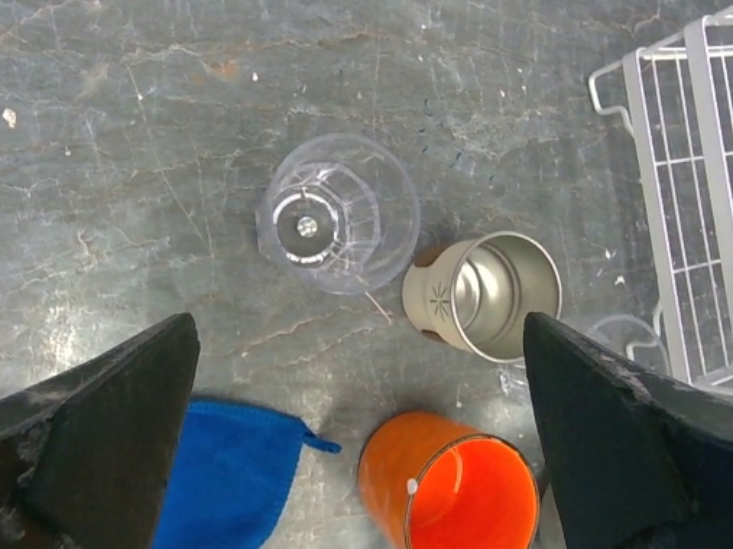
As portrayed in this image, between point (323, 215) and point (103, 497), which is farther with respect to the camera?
point (323, 215)

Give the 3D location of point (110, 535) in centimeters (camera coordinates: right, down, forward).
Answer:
(-4.5, 4.5, 9.9)

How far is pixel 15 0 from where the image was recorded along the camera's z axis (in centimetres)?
31.3

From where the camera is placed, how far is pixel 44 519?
79 mm

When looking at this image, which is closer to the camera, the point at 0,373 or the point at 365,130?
the point at 0,373

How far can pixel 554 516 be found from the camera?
0.405m

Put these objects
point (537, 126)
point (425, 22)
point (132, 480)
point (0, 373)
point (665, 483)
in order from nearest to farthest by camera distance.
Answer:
point (665, 483) → point (132, 480) → point (0, 373) → point (425, 22) → point (537, 126)

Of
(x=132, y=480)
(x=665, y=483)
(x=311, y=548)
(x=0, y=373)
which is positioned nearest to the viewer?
(x=665, y=483)

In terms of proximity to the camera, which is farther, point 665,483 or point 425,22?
point 425,22

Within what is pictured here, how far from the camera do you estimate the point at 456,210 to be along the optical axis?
16.31 inches

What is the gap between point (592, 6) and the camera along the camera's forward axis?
0.463m

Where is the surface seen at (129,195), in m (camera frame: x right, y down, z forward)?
(-0.142, -0.047, 0.335)

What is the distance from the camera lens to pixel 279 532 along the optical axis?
36.7 cm

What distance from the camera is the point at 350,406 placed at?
15.12 inches

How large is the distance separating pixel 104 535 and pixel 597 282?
435 millimetres

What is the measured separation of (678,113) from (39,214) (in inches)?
20.23

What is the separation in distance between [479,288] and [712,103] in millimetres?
200

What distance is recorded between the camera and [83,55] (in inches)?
12.81

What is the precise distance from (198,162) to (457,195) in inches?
7.27

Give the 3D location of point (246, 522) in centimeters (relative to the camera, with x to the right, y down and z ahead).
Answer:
(-7.4, 15.3, 35.4)

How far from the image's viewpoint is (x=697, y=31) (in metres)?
0.366

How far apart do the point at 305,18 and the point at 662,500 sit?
0.368 meters

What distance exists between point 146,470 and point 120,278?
24.3 cm
